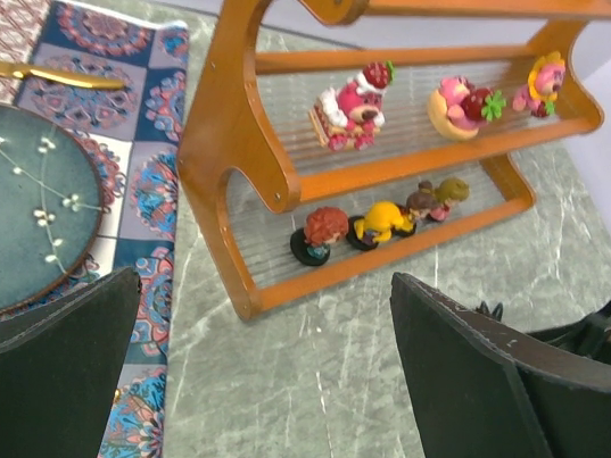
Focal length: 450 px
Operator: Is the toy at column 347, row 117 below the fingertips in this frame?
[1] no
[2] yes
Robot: [1] no
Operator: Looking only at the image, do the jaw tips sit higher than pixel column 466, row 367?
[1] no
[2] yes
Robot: [2] yes
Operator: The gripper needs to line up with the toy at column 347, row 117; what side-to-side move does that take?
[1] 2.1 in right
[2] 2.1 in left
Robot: [1] 2.1 in right
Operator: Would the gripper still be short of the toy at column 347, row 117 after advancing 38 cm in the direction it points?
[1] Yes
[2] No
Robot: [2] No
